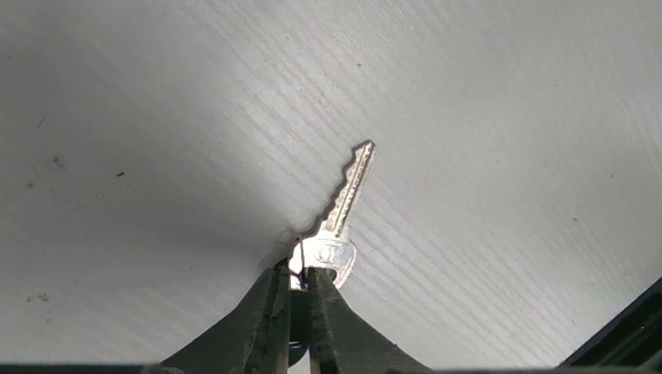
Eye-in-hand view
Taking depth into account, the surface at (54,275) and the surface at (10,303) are 15 mm apart.
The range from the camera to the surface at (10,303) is 131 mm.
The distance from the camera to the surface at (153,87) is 121 mm.
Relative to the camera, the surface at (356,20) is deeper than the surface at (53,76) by 20 mm.
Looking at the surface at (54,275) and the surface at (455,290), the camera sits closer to the surface at (54,275).
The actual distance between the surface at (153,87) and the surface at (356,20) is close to 54 mm.
